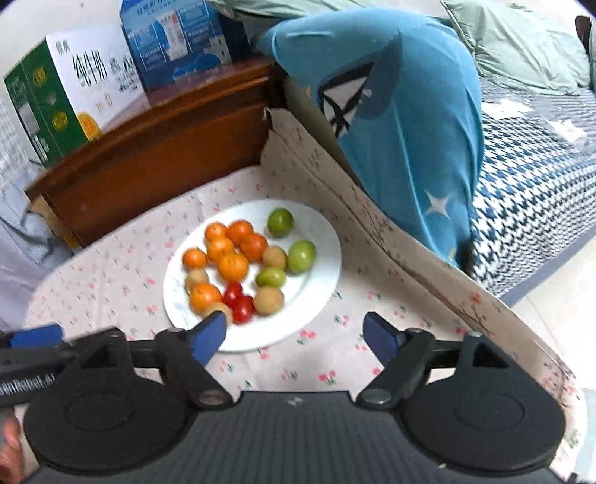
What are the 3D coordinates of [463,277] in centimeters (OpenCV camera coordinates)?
(12.5, 1.9, 17.7)

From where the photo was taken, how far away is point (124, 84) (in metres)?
0.429

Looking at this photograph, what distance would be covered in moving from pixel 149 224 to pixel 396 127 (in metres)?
0.397

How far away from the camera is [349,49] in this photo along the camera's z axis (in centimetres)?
16.0

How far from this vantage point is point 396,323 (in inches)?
9.05

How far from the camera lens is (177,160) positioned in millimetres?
404

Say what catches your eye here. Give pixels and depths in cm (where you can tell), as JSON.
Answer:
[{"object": "white plate", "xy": [324, 275], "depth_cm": 27.1}, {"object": "blue carton", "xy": [178, 40], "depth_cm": 42.2}, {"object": "wooden cabinet", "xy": [156, 148], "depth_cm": 37.7}, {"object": "green carton", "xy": [56, 97]}, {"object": "bed", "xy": [539, 178]}, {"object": "blue cushion", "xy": [402, 104], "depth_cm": 14.2}]

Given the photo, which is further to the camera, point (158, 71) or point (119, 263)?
point (158, 71)

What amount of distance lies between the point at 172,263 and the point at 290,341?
18.2 cm

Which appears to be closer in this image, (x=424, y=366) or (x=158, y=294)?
(x=424, y=366)

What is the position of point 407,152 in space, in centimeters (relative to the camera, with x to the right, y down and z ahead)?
(7.3, -6.4, 16.0)

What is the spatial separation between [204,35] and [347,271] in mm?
537

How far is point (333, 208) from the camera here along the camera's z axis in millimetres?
316

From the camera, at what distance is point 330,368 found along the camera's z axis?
218mm

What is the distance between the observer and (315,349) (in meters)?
0.233

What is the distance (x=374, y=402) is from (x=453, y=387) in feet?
0.070

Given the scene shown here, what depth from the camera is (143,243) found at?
38.3 centimetres

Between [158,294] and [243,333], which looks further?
[158,294]
